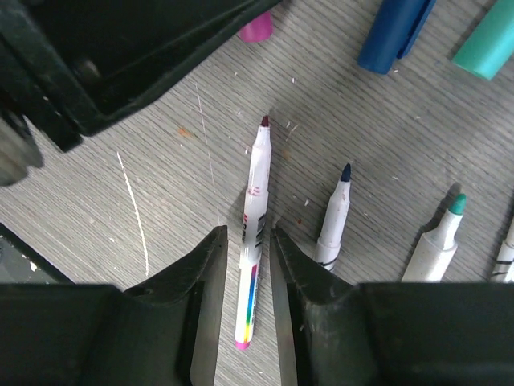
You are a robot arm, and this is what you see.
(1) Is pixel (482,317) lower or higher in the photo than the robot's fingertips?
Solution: lower
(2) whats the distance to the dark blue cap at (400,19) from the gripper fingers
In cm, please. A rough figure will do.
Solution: roughly 10 centimetres
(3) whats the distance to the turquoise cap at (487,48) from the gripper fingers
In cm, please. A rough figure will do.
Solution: roughly 11 centimetres
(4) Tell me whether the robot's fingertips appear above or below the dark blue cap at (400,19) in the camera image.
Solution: below
